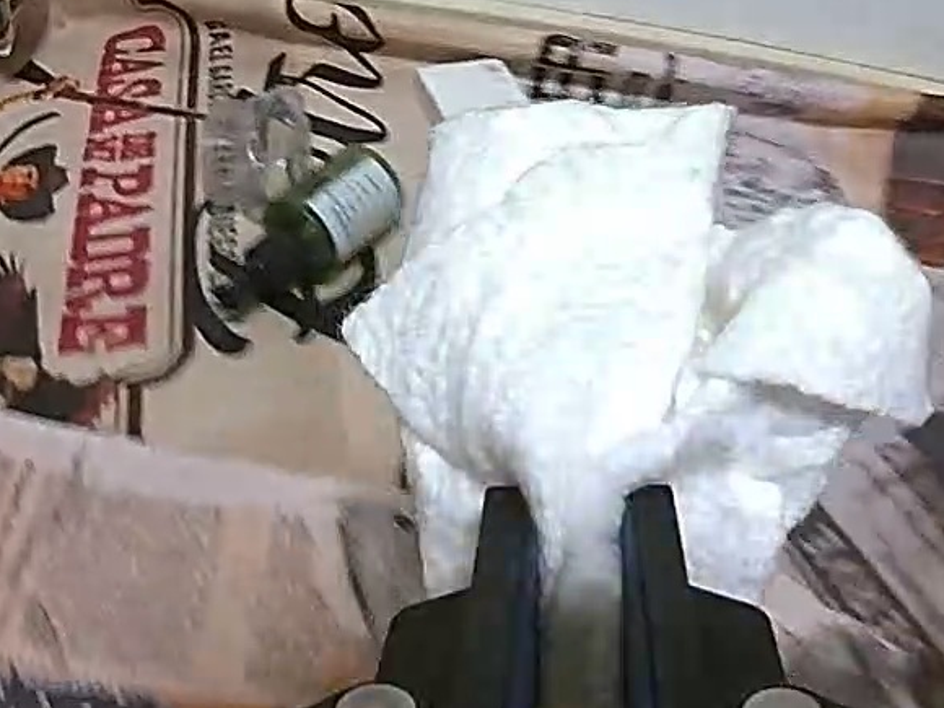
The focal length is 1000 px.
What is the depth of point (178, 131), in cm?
47.7
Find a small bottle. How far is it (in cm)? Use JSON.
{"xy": [316, 228], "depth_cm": 39.2}
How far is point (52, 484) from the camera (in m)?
0.318
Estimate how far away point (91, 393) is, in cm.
35.2
